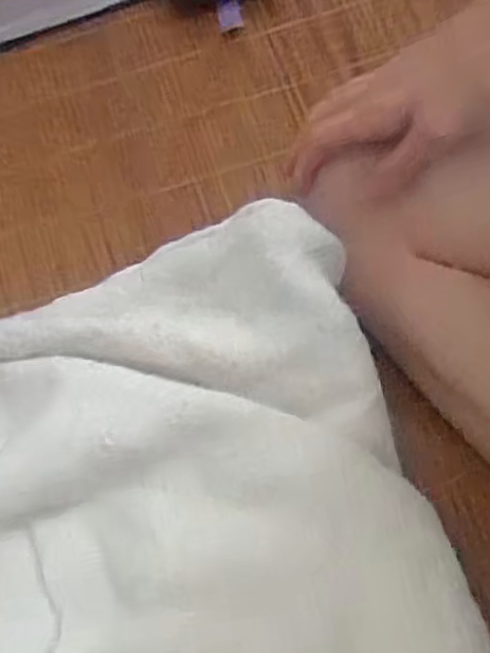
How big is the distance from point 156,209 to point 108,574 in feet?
1.030

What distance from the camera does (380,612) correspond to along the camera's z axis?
384mm

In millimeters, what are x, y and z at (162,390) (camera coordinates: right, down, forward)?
(-54, 46, 420)

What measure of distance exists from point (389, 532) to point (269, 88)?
41.9cm

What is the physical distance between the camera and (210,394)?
415 mm

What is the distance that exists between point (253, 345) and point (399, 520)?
6.02 inches

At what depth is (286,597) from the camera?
0.394 meters

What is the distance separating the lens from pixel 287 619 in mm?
388

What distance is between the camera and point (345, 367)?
0.429 meters

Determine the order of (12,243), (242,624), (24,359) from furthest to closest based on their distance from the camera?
(12,243), (24,359), (242,624)

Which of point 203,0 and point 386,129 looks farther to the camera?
point 203,0

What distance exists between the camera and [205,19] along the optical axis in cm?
64.5

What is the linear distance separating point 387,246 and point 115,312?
0.197 metres

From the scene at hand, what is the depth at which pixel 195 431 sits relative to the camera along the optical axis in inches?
16.06

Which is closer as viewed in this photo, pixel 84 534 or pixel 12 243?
pixel 84 534

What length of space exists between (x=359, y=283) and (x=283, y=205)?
0.277 feet

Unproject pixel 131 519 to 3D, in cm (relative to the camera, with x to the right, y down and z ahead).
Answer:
(-7.7, 13.3, 41.5)

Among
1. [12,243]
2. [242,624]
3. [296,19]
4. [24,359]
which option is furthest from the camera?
[296,19]

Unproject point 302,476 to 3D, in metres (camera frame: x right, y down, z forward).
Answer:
(0.039, 0.104, 0.413)

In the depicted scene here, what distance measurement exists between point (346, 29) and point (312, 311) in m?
0.342

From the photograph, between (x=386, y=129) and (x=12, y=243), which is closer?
(x=386, y=129)

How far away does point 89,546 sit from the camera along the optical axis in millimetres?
418

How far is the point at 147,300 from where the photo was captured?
45.5 centimetres
